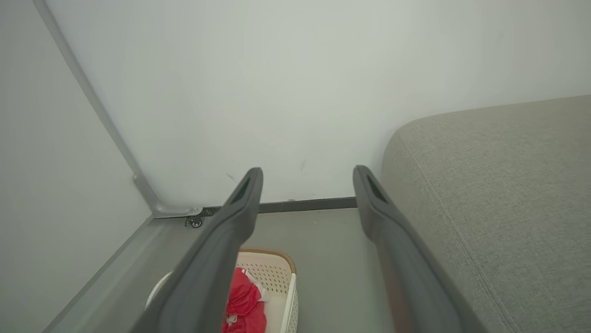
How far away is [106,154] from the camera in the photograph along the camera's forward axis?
706 mm

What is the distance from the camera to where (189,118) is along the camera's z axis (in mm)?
684

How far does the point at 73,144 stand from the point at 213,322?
828mm

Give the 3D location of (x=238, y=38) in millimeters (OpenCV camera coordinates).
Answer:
(-137, -302, 544)

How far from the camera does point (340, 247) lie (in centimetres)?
66.3

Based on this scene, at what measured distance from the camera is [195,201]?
86.6 cm

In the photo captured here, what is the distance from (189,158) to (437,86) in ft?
2.448

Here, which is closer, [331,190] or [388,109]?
[388,109]

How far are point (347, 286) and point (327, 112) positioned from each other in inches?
17.62

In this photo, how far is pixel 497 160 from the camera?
0.304 metres

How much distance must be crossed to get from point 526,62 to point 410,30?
0.266 m

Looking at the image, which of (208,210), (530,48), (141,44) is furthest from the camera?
(208,210)

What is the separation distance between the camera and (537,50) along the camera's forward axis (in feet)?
1.490

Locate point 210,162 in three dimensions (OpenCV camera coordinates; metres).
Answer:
(-0.283, -0.007, 0.760)

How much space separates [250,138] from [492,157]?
563mm

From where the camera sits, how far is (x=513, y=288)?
0.634ft

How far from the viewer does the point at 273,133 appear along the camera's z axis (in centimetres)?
67.1

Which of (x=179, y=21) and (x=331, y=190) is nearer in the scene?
(x=179, y=21)

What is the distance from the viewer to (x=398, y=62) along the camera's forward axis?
0.515 meters

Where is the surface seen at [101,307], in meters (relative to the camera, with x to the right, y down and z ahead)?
(-0.560, 0.413, 0.626)

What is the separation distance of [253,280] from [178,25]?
65.1 cm

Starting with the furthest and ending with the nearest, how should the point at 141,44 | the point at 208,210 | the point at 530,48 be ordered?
1. the point at 208,210
2. the point at 141,44
3. the point at 530,48
